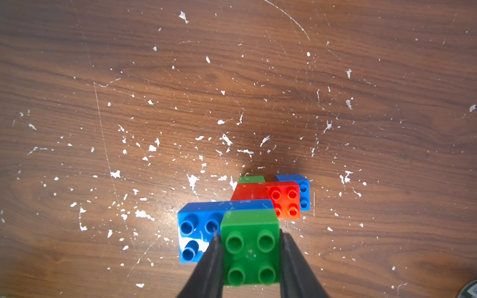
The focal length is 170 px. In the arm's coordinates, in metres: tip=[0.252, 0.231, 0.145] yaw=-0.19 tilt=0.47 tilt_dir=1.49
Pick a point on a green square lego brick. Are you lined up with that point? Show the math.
Green square lego brick: pixel (249, 228)
Going straight down, the gripper lands at: (247, 245)
Error right in the image ≈ 0.002 m
Error up in the image ≈ 0.013 m
Image right, in the arm's axes = (cos(yaw), sin(yaw)) = (cos(-0.19), sin(-0.19)) = (0.982, -0.189)
Image up, in the arm's axes = (-sin(yaw), cos(yaw)) = (0.189, 0.982)
Move = error right × image right + error up × image up = 0.002 × (0.982, -0.189) + 0.013 × (0.189, 0.982) = (0.004, 0.012) m
New position = tip + move = (0.252, 0.231) + (0.004, 0.012) = (0.256, 0.243) m
Distance to move = √(0.004² + 0.012²) = 0.013 m
Lined up (within 0.02 m)? 0.013 < 0.02, so yes
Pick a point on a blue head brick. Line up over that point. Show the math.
Blue head brick: pixel (199, 217)
Going straight down, the gripper lands at: (247, 245)
Error right in the image ≈ -0.031 m
Error up in the image ≈ 0.009 m
Image right, in the arm's axes = (cos(yaw), sin(yaw)) = (cos(-0.19), sin(-0.19)) = (0.982, -0.189)
Image up, in the arm's axes = (-sin(yaw), cos(yaw)) = (0.189, 0.982)
Move = error right × image right + error up × image up = -0.031 × (0.982, -0.189) + 0.009 × (0.189, 0.982) = (-0.029, 0.015) m
New position = tip + move = (0.252, 0.231) + (-0.029, 0.015) = (0.223, 0.246) m
Distance to move = √((-0.029)² + 0.015²) = 0.033 m
Already lined up (within 0.02 m)? 0.033 ≥ 0.02, so no
